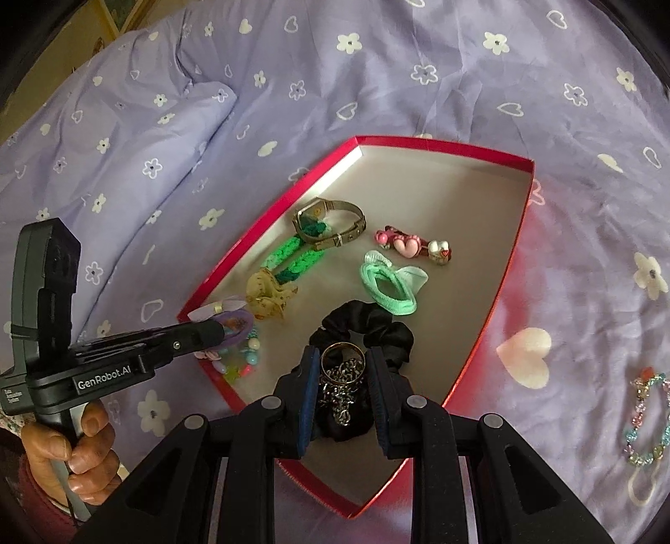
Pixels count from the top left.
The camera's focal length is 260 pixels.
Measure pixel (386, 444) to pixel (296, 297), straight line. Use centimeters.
About 14.3 cm.
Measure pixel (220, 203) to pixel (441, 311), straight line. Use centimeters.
About 32.4 cm.
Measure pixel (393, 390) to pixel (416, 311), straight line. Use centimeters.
About 7.8 cm.
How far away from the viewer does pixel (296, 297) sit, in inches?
The depth is 7.7 in.
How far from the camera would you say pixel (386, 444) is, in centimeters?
Around 6.8 cm.
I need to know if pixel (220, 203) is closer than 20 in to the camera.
yes
